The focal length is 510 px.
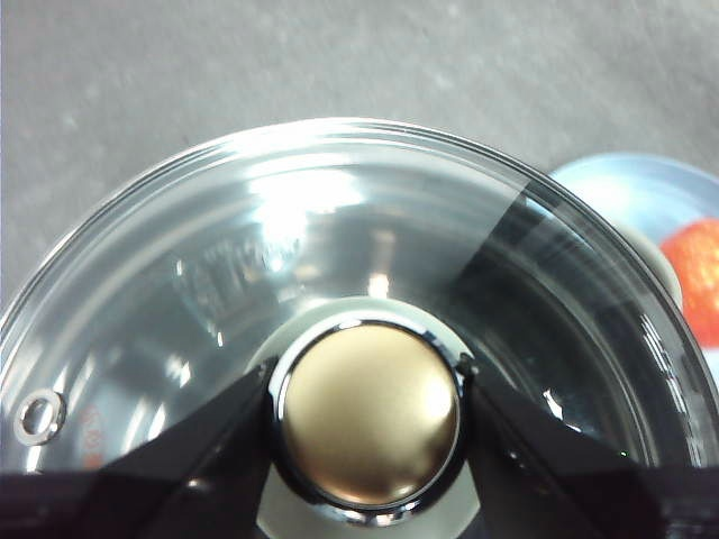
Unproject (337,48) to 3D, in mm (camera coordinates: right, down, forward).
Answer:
(-26, -191, 441)

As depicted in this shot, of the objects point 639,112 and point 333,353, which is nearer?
point 333,353

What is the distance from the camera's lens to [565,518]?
0.08 meters

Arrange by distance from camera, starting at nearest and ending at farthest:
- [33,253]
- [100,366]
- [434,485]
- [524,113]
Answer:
[434,485], [100,366], [33,253], [524,113]

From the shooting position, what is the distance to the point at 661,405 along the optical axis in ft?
0.55

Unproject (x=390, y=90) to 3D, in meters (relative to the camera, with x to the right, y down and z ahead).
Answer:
(0.019, -0.150, 0.424)

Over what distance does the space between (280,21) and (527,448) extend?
1.488 feet

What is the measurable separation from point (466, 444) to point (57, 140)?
0.40 metres

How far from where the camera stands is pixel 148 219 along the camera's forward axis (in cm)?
17.6

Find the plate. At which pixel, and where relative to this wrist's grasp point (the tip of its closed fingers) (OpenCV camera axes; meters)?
[629, 198], offset (0.194, -0.080, 0.248)

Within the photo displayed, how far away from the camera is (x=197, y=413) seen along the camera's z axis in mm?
99

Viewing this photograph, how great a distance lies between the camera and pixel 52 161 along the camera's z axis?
0.38 m

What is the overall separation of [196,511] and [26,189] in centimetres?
36.4

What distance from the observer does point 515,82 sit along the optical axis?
0.44 meters

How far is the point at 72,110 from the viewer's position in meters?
0.40

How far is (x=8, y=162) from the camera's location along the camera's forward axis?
1.225 ft

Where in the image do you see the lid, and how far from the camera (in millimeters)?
[336, 225], 191 millimeters

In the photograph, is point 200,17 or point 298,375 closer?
point 298,375
